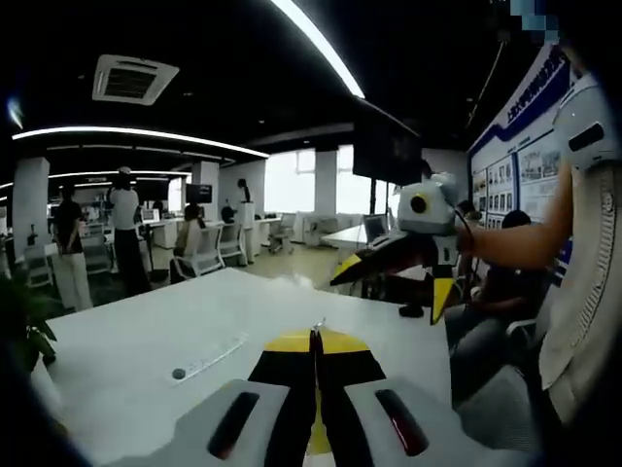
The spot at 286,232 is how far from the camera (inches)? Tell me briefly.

The estimated depth of the spot at 286,232 from the camera is 192.9 in.

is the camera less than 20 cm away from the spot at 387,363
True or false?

False

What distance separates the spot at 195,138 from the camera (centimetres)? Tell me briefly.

The spot at 195,138 is at a depth of 353.4 cm.

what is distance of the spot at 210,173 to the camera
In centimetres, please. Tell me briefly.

Seen from the camera, the spot at 210,173 lies at a depth of 606.9 cm.

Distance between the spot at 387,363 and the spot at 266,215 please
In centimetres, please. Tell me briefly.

As the crow flies, the spot at 387,363 to the spot at 266,215 is 500.9 cm.

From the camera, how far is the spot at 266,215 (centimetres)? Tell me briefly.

In this image, the depth of the spot at 266,215 is roughly 517.1 cm.

